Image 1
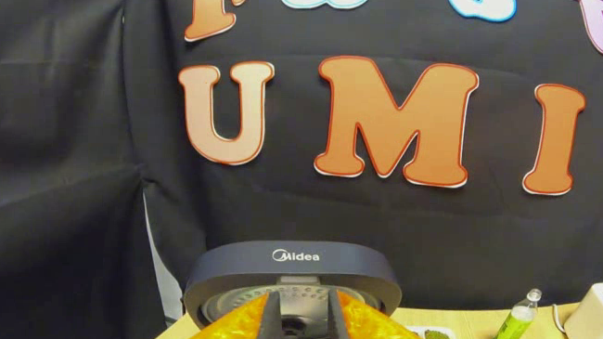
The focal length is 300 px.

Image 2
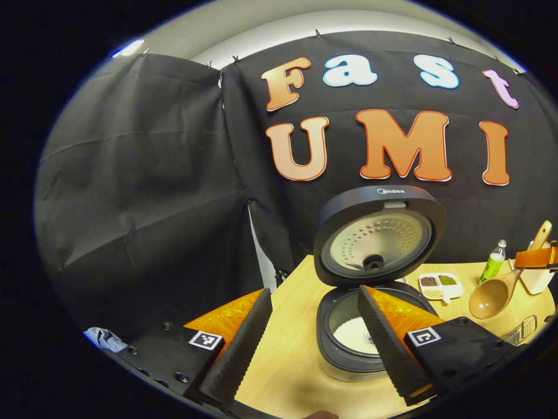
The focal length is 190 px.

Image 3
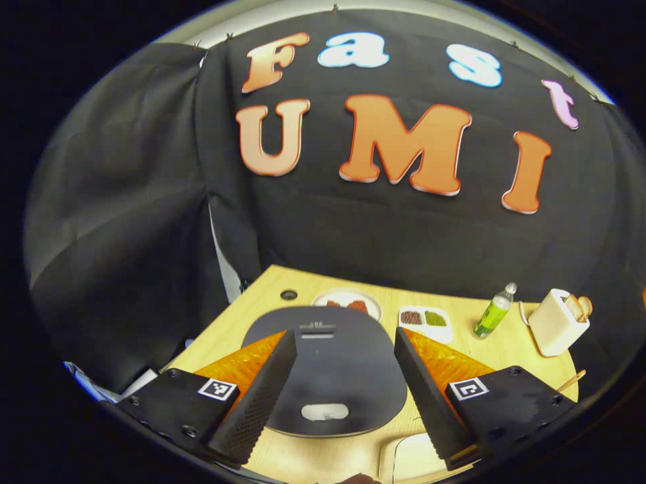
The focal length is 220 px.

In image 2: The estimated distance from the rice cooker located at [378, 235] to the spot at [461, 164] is 54.9 cm.
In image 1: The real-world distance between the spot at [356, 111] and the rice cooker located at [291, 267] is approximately 50.7 cm.
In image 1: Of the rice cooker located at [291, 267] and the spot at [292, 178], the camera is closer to the rice cooker located at [291, 267].
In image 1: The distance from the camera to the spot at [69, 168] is 66.1 cm.
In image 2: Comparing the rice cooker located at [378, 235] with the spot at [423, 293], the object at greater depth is the spot at [423, 293].
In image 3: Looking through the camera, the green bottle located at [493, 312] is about 39.3 cm away.
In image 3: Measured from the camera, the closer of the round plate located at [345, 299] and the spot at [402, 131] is the spot at [402, 131].
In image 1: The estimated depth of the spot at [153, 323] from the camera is 96.2 cm.
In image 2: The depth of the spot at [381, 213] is 22.6 cm.
